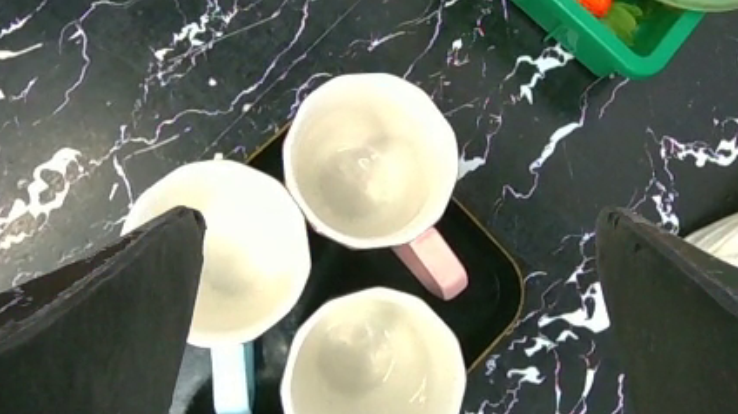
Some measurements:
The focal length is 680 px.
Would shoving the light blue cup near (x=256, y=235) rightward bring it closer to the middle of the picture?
yes
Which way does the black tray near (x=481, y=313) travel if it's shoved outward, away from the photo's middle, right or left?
right
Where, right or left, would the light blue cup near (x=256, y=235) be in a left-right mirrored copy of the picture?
right
